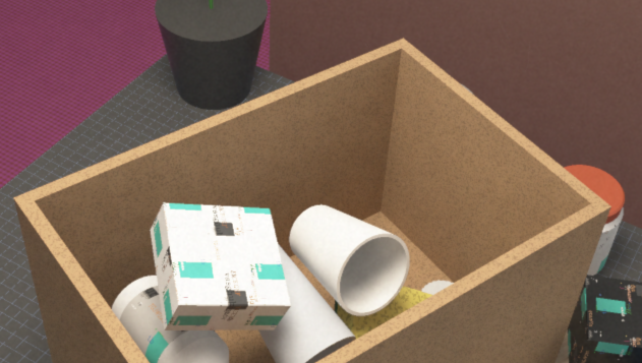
Does the cup at (366, 268) lie farther from the camera than the box at (218, 268)? True or false? True
Has the bottle at (177, 352) got more than 1000 mm of space between it and the camera? True or false? False
From the camera's viewpoint, is the surface at (258, 203) closer in than the surface at (147, 333)? True or false? False
Is it the surface at (598, 262) or the surface at (261, 58) that's farther from the camera? surface at (261, 58)
Along the optical axis, what's the offset from the surface at (93, 248) to the surface at (459, 1)? Answer in mm. Leave out the unit. 456
Tell me if the surface at (635, 350) is nearer to the camera than 2000 mm. True or false? True
